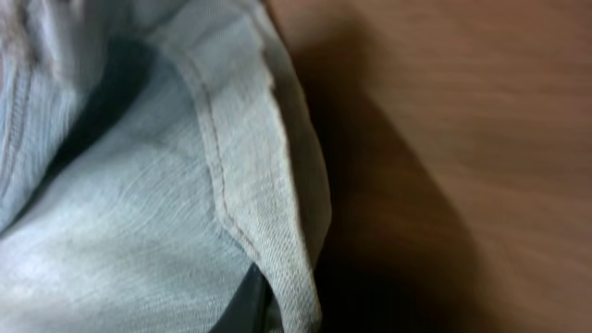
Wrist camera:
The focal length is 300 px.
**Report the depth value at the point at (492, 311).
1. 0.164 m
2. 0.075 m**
2

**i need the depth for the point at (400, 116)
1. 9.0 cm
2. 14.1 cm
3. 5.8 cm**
1

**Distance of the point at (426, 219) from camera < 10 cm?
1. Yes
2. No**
1

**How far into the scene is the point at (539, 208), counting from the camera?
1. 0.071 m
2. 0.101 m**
1

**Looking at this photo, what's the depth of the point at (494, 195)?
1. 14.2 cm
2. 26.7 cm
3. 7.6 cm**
3

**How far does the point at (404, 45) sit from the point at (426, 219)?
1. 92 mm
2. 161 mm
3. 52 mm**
3

